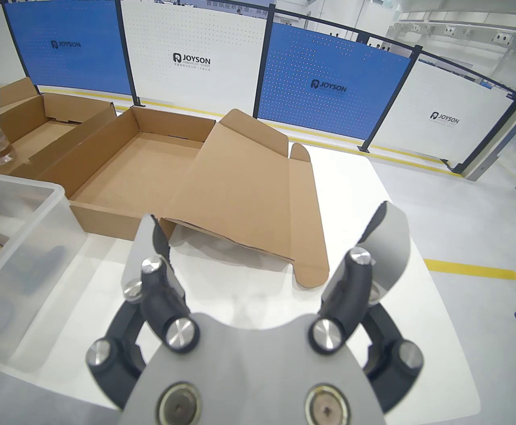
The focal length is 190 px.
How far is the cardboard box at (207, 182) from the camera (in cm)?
36.2
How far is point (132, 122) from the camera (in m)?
0.465
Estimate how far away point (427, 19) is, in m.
2.160
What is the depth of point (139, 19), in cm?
174.4
